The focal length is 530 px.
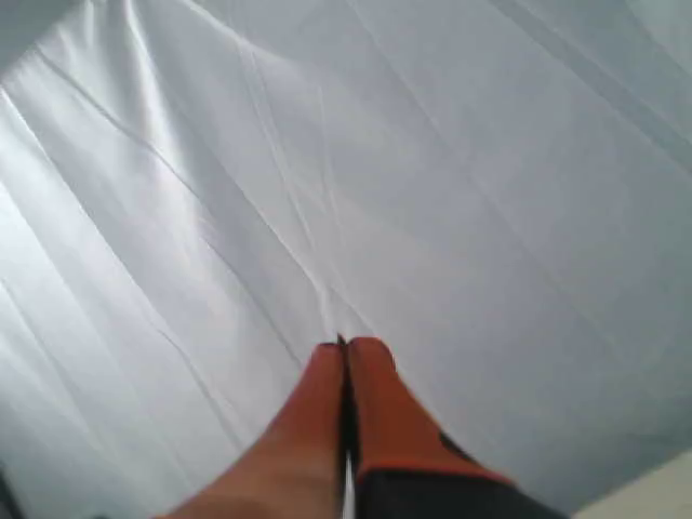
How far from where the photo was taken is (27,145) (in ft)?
2.730

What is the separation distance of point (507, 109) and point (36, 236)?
2.391 ft

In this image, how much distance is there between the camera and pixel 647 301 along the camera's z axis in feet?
2.069

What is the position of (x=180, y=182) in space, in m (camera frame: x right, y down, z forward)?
(-0.236, -0.081, 0.767)

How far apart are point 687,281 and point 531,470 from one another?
0.298 m

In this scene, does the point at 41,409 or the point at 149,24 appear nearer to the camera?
the point at 149,24

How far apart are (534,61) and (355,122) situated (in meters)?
0.224

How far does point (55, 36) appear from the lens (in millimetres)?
781

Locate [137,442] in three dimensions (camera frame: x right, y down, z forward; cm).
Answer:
(-32.4, 32.1, 84.3)

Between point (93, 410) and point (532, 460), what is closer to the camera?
point (532, 460)

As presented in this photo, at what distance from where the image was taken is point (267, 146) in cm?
72.0

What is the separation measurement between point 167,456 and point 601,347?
64.6cm

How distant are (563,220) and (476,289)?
0.439 feet

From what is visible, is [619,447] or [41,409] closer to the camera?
[619,447]

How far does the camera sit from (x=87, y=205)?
2.682 ft

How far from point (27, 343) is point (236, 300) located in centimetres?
38.8

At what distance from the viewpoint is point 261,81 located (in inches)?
27.81

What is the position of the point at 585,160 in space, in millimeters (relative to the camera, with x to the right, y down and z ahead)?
(278, -90, 621)

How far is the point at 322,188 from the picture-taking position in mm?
715

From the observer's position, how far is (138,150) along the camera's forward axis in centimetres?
77.8

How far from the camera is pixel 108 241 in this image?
81.8cm
